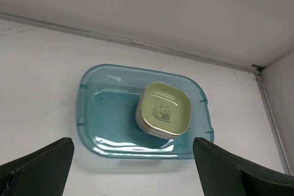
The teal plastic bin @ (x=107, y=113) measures 245mm across.
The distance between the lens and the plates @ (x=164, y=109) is 582mm.
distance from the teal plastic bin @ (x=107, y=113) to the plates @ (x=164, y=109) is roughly 163mm
